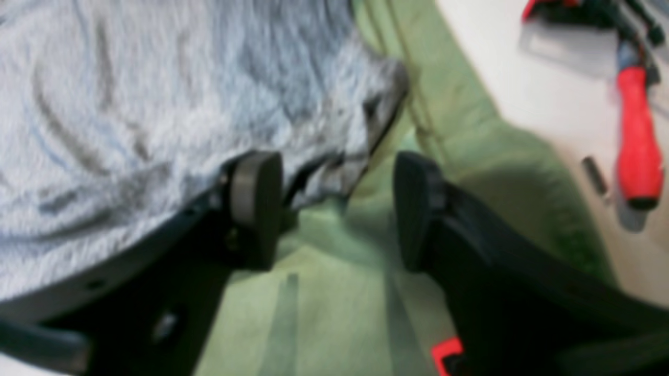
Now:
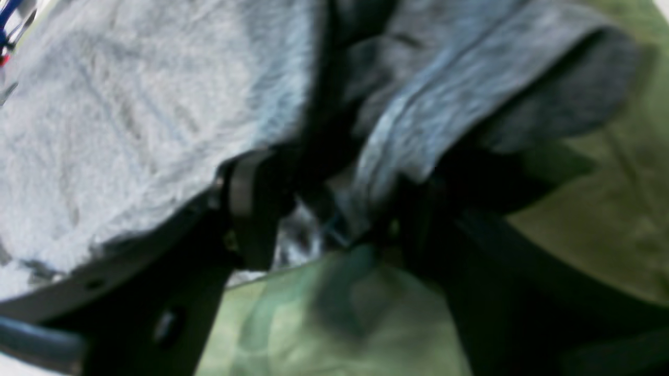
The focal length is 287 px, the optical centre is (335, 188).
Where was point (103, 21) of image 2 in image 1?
out of view
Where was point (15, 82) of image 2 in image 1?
out of view
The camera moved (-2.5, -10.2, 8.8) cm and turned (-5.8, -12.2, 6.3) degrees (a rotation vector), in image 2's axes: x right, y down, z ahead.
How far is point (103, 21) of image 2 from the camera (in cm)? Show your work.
Same point in image 1: out of view, so can't triangulate
Estimated depth ≈ 23.5 cm
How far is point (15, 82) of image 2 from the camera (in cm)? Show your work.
Same point in image 1: out of view, so can't triangulate
Estimated depth ≈ 28.3 cm
